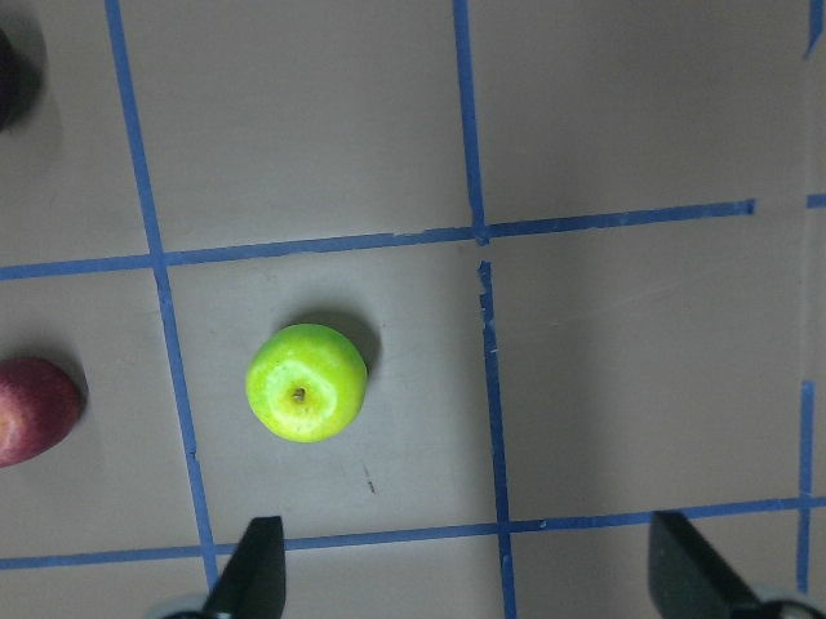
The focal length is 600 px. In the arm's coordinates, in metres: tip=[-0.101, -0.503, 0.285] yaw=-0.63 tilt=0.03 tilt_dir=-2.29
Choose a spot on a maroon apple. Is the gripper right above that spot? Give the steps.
Maroon apple: at (41, 402)
Where the gripper would land: (436, 330)
Gap right in the picture ≈ -0.280 m
Gap up in the picture ≈ -0.040 m
Picture right, in the arm's axes = (cos(yaw), sin(yaw)) = (cos(-0.63), sin(-0.63)) = (0.808, -0.589)
Picture up, in the arm's axes = (-sin(yaw), cos(yaw)) = (0.589, 0.808)
Move = gap right · picture right + gap up · picture up = -0.280 · (0.808, -0.589) + (-0.040) · (0.589, 0.808) = (-0.250, 0.133) m
New position = tip + move = (-0.101, -0.503) + (-0.250, 0.133) = (-0.351, -0.370) m
Length of the move = √((-0.250)² + 0.133²) = 0.283 m
Lined up (within 0.02 m)? 0.283 ≥ 0.02, so no
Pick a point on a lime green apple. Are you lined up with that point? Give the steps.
Lime green apple: at (307, 373)
Where the gripper would land: (436, 330)
Gap right in the picture ≈ -0.086 m
Gap up in the picture ≈ -0.016 m
Picture right, in the arm's axes = (cos(yaw), sin(yaw)) = (cos(-0.63), sin(-0.63)) = (0.808, -0.589)
Picture up, in the arm's axes = (-sin(yaw), cos(yaw)) = (0.589, 0.808)
Move = gap right · picture right + gap up · picture up = -0.086 · (0.808, -0.589) + (-0.016) · (0.589, 0.808) = (-0.079, 0.038) m
New position = tip + move = (-0.101, -0.503) + (-0.079, 0.038) = (-0.180, -0.465) m
Length of the move = √((-0.079)² + 0.038²) = 0.088 m
Lined up (within 0.02 m)? 0.088 ≥ 0.02, so no
